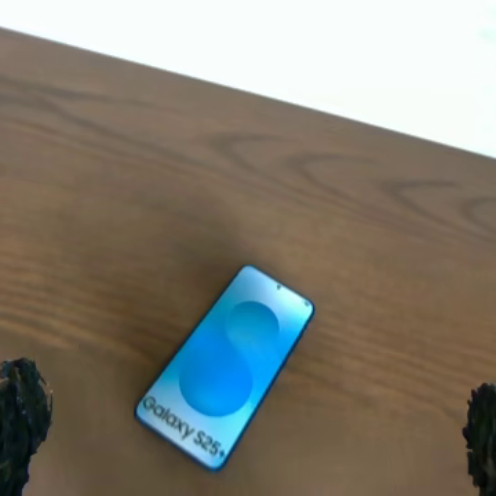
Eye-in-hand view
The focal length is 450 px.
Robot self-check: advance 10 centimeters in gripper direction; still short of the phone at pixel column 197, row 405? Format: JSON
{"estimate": true}

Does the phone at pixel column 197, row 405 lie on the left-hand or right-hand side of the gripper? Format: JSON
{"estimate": "left"}

